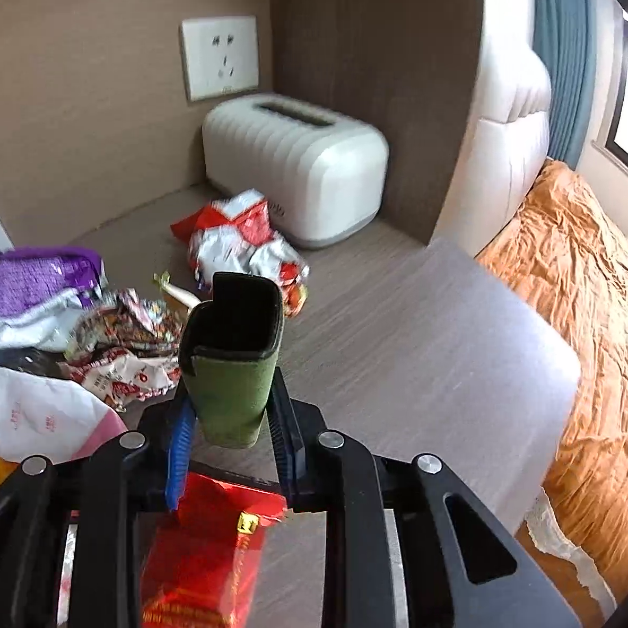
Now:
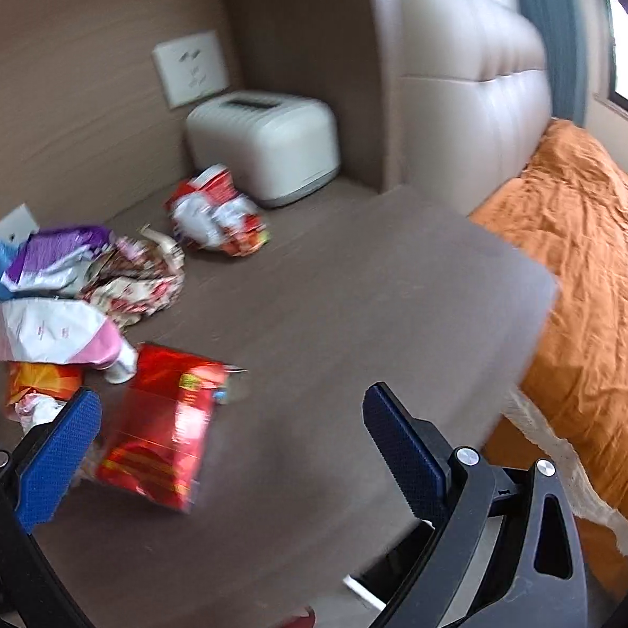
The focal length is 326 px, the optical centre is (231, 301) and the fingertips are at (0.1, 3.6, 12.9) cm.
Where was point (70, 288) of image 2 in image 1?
[49, 344]
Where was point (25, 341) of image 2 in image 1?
out of view
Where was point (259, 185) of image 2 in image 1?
[299, 223]
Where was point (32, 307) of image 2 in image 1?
[0, 380]
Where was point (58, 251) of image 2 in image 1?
[32, 288]
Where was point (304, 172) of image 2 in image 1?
[352, 213]
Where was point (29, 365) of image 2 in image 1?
[3, 462]
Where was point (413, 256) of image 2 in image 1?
[464, 335]
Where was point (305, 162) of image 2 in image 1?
[356, 201]
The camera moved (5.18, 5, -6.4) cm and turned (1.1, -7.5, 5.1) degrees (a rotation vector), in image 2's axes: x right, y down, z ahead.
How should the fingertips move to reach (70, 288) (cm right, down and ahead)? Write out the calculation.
Same point in image 1: (49, 344)
Lens distortion: too large to triangulate
Depth ~ 25.3 cm
Right of the camera ~ -13.7 cm
Down from the camera ~ -1.2 cm
From the fingertips = (right, down, depth) - fingertips = (-13.7, -1.2, 25.3) - (0.1, 3.6, 12.9) = (-13.8, -4.8, 12.4) cm
Would the fingertips close on that exact spot? no
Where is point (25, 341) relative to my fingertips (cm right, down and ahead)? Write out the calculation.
Same point in image 1: out of view, so can't triangulate
Depth ~ 20.4 cm
Right of the camera ~ -15.1 cm
Down from the camera ~ 2.9 cm
From the fingertips = (right, down, depth) - fingertips = (-15.1, 2.9, 20.4) - (0.1, 3.6, 12.9) = (-15.2, -0.7, 7.5) cm
Would the fingertips close on that exact spot? no
